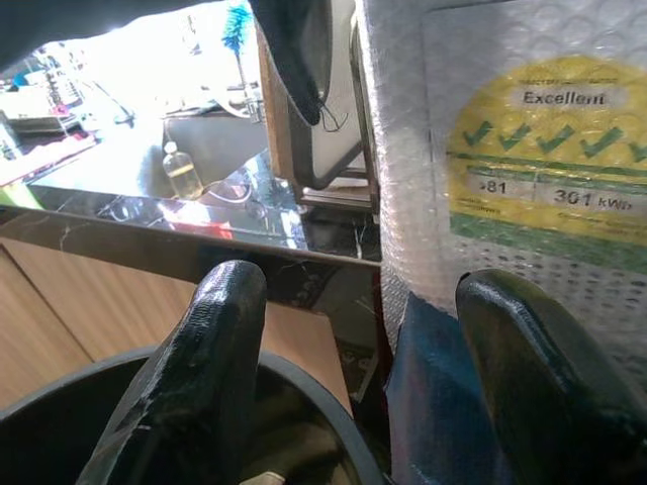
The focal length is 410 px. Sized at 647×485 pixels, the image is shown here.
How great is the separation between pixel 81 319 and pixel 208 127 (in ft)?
1.944

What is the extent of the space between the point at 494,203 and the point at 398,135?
54 millimetres

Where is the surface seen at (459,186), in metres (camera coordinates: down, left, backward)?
(-0.025, -0.063, -0.194)

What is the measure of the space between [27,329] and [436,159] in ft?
3.623

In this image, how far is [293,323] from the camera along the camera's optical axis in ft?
1.839

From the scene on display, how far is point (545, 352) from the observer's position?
66mm

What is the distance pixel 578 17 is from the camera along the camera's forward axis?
131 mm

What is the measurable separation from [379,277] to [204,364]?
38.6 cm

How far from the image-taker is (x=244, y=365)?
7.7cm

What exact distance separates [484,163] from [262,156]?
64.6 centimetres

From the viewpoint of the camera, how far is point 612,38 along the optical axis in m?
0.130

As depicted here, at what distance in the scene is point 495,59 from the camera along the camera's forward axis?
151mm

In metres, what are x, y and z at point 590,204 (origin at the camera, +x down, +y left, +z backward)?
(-0.014, -0.105, -0.162)

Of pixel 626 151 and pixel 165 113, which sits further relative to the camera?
pixel 165 113

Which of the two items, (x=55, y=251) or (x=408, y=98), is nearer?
(x=408, y=98)

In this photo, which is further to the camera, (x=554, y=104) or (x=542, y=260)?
(x=542, y=260)

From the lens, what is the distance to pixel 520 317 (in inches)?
2.89

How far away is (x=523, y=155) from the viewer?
16.6 cm

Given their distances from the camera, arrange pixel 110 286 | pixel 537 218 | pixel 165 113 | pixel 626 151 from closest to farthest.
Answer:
pixel 626 151 → pixel 537 218 → pixel 110 286 → pixel 165 113

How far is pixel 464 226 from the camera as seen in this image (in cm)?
20.6

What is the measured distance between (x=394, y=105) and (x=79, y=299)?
1.031 m

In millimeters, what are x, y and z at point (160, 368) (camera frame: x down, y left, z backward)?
(20, 25, -63)

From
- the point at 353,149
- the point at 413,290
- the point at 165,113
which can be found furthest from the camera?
the point at 165,113
